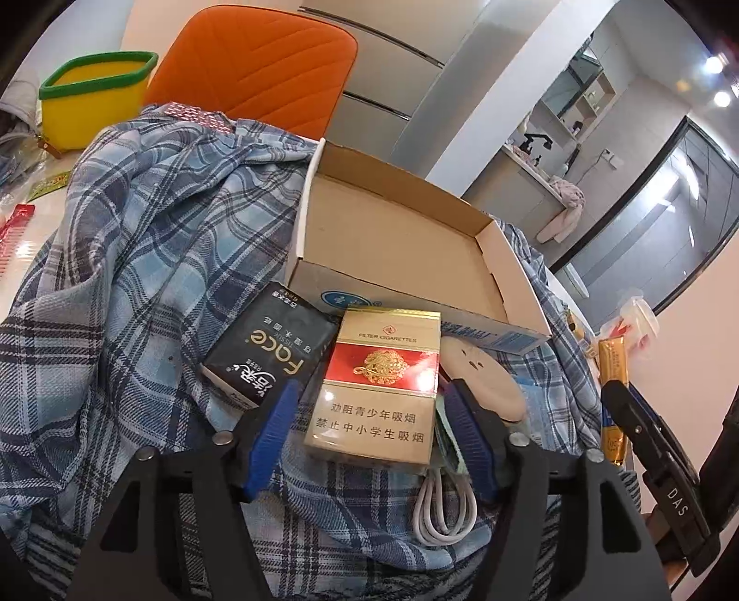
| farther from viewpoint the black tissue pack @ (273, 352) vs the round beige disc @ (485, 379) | the round beige disc |
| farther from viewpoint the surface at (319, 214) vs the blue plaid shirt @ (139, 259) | the surface at (319, 214) |
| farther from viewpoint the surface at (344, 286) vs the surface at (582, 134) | the surface at (582, 134) |
